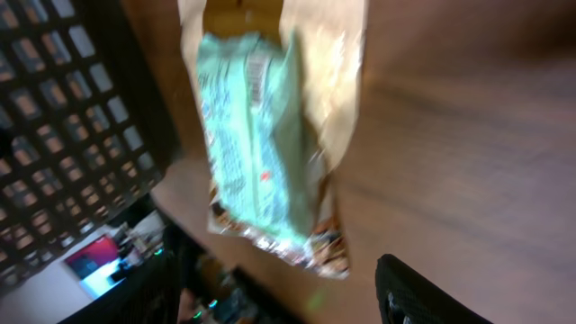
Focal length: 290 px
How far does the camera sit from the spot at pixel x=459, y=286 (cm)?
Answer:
16.7
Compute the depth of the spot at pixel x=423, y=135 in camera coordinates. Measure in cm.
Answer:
13.6
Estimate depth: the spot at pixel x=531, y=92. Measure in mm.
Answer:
99
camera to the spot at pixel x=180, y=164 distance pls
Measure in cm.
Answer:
44.2
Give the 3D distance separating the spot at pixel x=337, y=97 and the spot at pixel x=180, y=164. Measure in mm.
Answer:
348
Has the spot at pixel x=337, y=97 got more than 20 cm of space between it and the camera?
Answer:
No.
